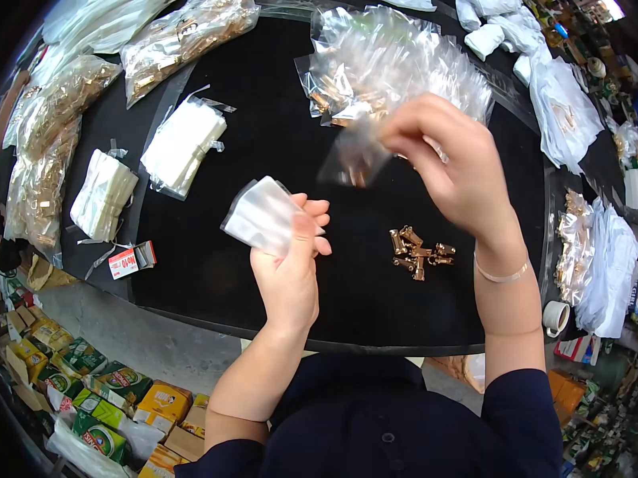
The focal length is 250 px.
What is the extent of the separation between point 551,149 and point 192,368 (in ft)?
5.02

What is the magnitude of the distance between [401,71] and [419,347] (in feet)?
1.26

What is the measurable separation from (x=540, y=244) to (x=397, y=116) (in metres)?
0.45

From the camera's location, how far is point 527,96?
0.34 metres

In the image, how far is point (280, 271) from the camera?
8.28 inches

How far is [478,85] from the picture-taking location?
0.878ft

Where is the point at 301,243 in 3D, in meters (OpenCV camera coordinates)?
(-0.015, 0.004, 0.210)

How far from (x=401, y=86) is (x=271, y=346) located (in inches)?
13.39

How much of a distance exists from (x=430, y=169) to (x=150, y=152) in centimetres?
28.2

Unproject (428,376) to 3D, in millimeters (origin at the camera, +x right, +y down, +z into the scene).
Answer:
(591, 767, 1100)

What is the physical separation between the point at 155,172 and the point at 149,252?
0.307 ft

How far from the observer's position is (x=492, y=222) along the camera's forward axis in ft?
0.47

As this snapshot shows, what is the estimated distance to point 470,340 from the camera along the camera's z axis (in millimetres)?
311

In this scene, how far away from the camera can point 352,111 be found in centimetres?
26.4

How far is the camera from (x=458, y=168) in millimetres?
135

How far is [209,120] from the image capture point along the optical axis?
229 mm

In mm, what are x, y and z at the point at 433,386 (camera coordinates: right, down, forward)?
(653, 875, 1129)

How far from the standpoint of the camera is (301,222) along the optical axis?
0.670 feet
